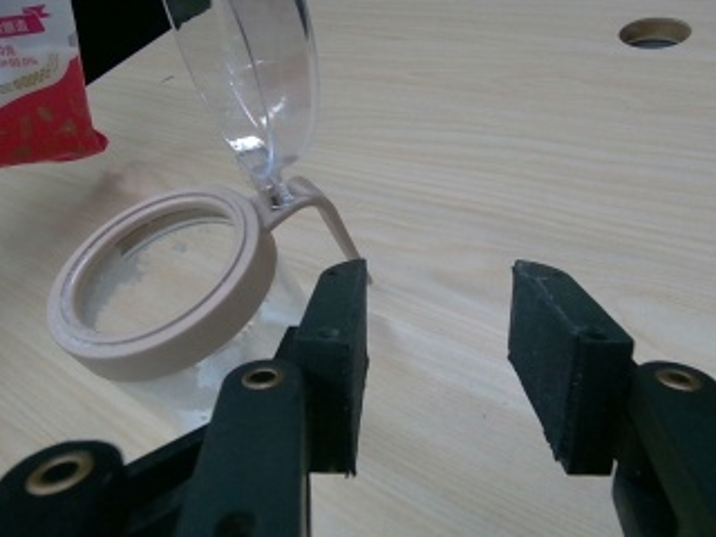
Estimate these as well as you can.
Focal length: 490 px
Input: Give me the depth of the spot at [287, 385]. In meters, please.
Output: Approx. 0.069m.
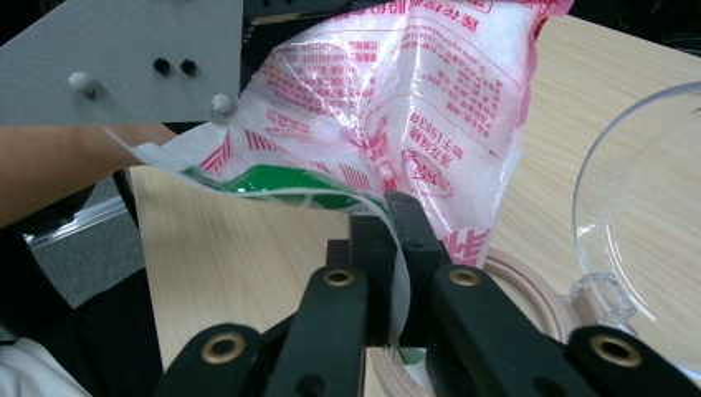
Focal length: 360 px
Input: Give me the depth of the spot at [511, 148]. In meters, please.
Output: Approx. 0.146m.
